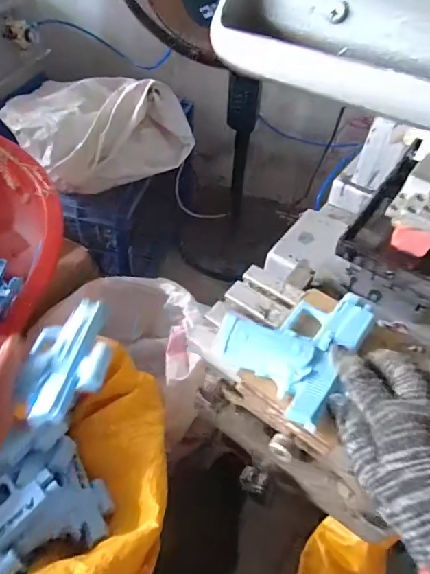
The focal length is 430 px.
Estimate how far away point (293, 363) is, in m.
0.376
